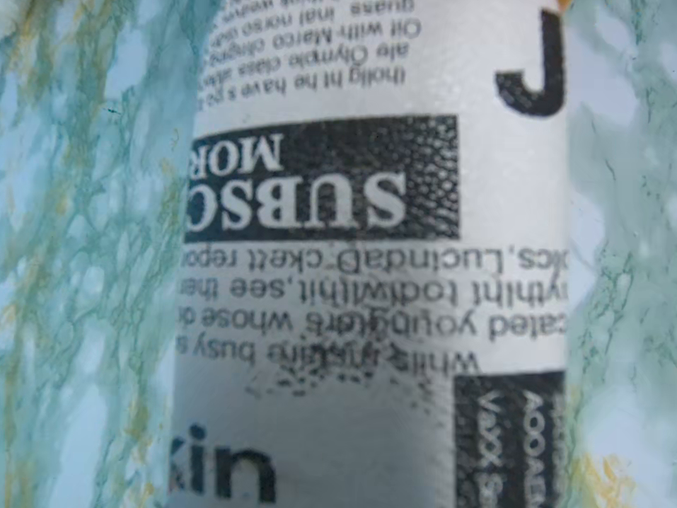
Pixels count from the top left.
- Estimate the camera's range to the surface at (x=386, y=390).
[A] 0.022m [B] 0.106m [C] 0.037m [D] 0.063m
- [D]
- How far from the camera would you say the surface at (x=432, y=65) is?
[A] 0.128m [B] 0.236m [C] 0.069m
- [C]
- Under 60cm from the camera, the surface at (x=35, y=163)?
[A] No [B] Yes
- [B]
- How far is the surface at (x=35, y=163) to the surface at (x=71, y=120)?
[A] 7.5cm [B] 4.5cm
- [B]
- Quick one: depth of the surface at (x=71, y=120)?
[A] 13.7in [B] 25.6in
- [A]
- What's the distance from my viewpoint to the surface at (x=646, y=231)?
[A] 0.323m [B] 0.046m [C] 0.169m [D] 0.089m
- [C]
